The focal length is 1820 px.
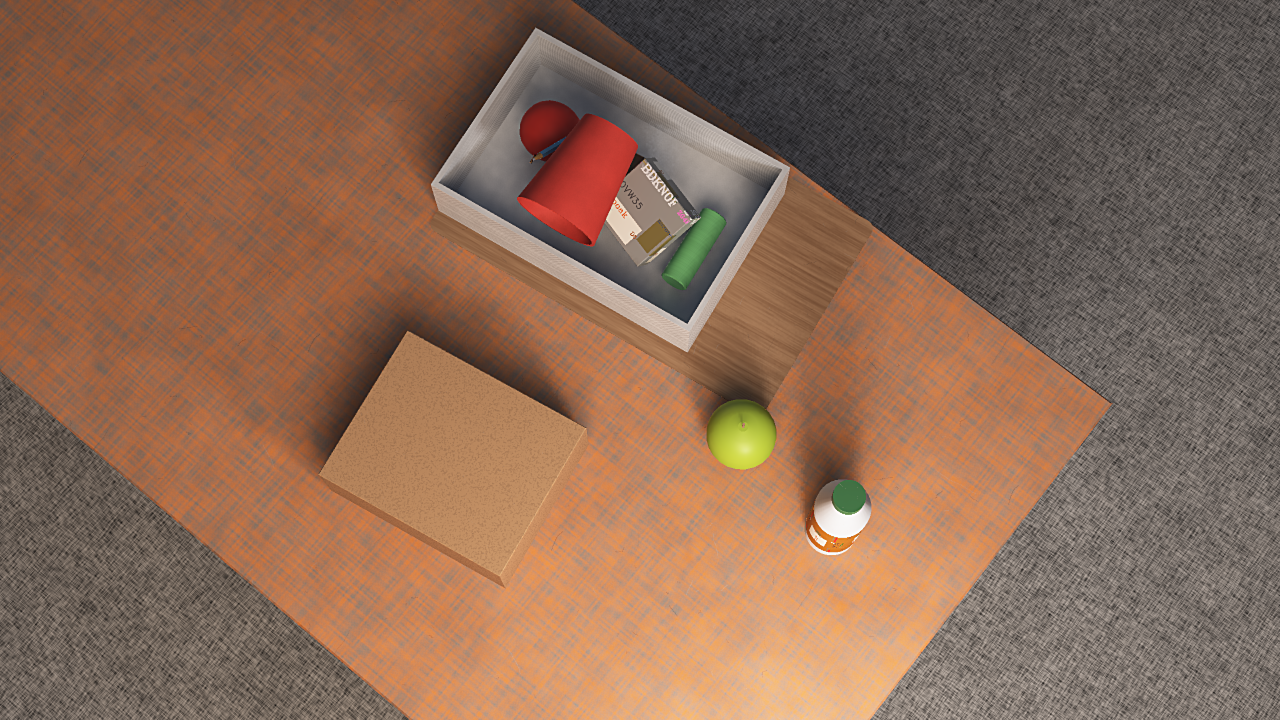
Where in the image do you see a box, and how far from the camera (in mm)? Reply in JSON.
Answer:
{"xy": [455, 458], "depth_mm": 1744}

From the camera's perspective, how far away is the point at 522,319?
186.2cm

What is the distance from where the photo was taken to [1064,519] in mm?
2419

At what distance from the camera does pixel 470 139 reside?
184.3cm

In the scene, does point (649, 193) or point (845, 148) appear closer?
point (649, 193)

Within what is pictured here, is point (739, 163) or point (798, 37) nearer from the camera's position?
point (739, 163)

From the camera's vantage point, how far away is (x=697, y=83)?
8.492 feet

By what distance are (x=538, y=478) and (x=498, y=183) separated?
13.42 inches

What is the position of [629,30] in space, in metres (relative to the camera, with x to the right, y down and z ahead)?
(-0.015, -0.473, 2.610)

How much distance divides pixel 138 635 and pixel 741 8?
1.21 metres

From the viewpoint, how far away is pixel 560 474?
5.735 ft

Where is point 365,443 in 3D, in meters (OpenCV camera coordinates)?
(-0.264, 0.080, 1.748)

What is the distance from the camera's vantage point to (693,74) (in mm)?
2592

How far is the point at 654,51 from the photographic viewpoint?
2.60m

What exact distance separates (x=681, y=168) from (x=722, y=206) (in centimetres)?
6.0

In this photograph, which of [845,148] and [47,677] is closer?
[47,677]

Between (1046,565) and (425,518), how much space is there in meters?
1.01

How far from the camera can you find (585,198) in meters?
1.76
